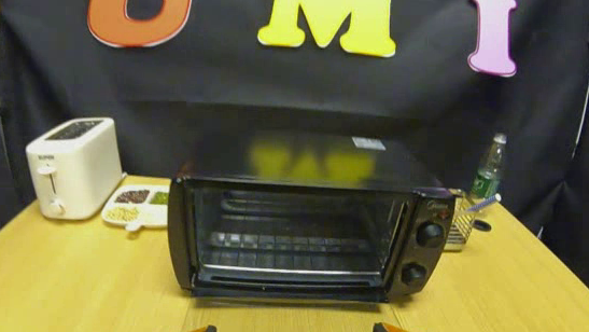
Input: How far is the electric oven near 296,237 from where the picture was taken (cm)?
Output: 47.0 cm
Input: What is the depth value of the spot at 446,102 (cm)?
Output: 79.2 cm
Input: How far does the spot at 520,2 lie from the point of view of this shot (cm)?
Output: 68.3 cm
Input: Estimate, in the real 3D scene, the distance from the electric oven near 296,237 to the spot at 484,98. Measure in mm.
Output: 669 mm
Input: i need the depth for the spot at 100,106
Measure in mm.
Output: 710 mm
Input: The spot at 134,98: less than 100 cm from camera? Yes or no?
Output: yes
